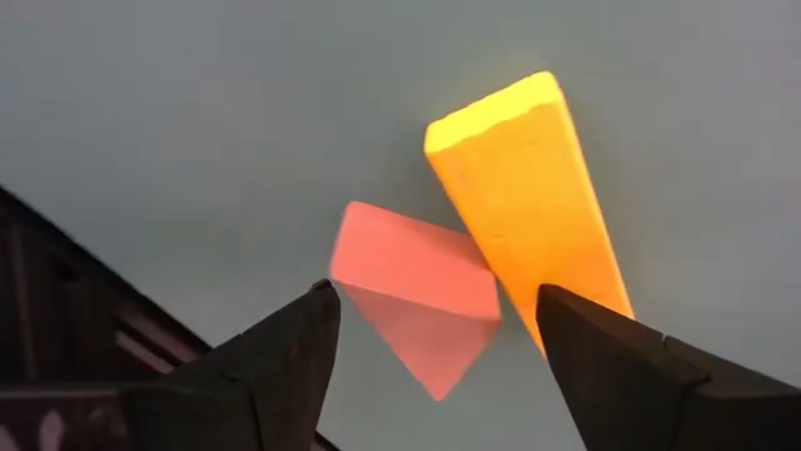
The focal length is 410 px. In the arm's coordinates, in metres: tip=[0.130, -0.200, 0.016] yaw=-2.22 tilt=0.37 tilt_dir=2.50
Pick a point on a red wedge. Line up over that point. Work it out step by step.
Red wedge: at (419, 295)
Spot straight below the gripper: (441, 300)
Offset right in the image ≈ -0.006 m
Offset up in the image ≈ 0.011 m
Image right, in the arm's axes = (cos(yaw), sin(yaw)) = (cos(-2.22), sin(-2.22)) = (-0.605, -0.797)
Image up, in the arm's axes = (-sin(yaw), cos(yaw)) = (0.797, -0.605)
Move = offset right * image right + offset up * image up = -0.006 * (-0.605, -0.797) + 0.011 * (0.797, -0.605) = (0.012, -0.002) m
New position = tip + move = (0.130, -0.200) + (0.012, -0.002) = (0.142, -0.202) m
Distance to move = sqrt(0.012^2 + (-0.002)^2) = 0.012 m
Lined up before moving (within 0.02 m)? 0.012 < 0.02, so yes
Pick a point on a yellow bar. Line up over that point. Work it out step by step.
Yellow bar: at (532, 199)
Spot straight below the gripper: (441, 300)
Offset right in the image ≈ 0.019 m
Offset up in the image ≈ 0.031 m
Image right, in the arm's axes = (cos(yaw), sin(yaw)) = (cos(-2.22), sin(-2.22)) = (-0.605, -0.797)
Image up, in the arm's axes = (-sin(yaw), cos(yaw)) = (0.797, -0.605)
Move = offset right * image right + offset up * image up = 0.019 * (-0.605, -0.797) + 0.031 * (0.797, -0.605) = (0.013, -0.034) m
New position = tip + move = (0.130, -0.200) + (0.013, -0.034) = (0.143, -0.234) m
Distance to move = sqrt(0.013^2 + (-0.034)^2) = 0.036 m
Lined up before moving (within 0.02 m)? 0.036 >= 0.02, so no
